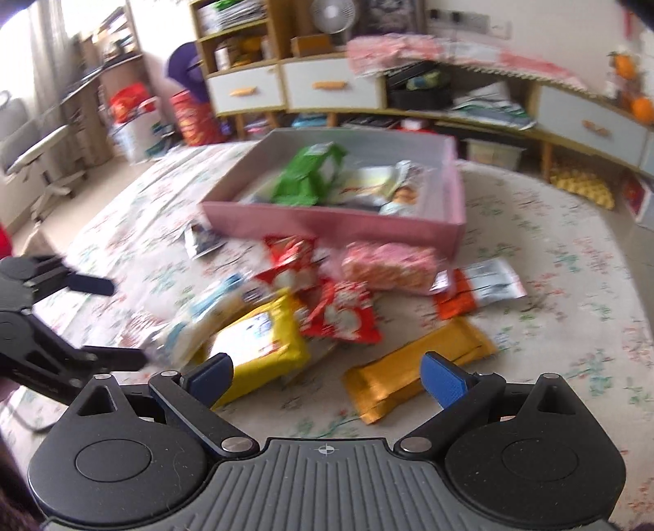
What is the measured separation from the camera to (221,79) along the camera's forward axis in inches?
40.58

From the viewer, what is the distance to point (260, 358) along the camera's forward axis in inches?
6.98

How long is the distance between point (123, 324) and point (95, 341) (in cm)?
3.9

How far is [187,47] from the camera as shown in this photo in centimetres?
98.6

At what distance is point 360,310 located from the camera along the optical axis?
19.7 cm

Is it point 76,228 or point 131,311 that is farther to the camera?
point 76,228

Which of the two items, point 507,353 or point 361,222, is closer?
point 507,353

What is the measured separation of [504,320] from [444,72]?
94.7 cm

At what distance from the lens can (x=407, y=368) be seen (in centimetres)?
18.4

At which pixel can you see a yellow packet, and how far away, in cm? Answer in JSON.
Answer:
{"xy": [258, 347], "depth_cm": 18.3}

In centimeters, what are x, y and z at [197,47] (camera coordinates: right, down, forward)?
(-56.8, -101.7, 94.2)

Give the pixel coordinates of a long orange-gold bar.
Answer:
(413,368)

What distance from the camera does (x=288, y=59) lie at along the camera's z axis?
89.3 centimetres

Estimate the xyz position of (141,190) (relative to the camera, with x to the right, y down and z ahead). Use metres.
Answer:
(-0.323, -0.158, 0.439)

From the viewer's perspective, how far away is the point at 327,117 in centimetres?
108.8

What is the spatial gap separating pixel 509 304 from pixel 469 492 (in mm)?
216

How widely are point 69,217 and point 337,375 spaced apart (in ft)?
6.311

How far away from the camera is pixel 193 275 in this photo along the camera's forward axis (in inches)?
10.88

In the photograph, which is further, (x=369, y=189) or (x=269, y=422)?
(x=369, y=189)
